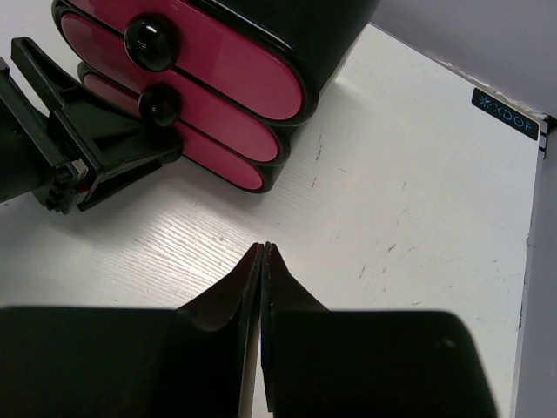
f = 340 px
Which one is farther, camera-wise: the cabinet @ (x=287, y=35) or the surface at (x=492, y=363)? Looks like the surface at (x=492, y=363).
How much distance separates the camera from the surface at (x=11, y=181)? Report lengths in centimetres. 21.2 cm, roughly.
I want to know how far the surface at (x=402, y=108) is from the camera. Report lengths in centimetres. About 43.1 cm.
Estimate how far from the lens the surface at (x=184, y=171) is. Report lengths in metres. About 0.331 m.
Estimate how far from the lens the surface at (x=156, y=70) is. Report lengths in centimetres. Its depth is about 20.0 cm.
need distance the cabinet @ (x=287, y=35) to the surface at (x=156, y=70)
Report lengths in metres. ~0.081 m
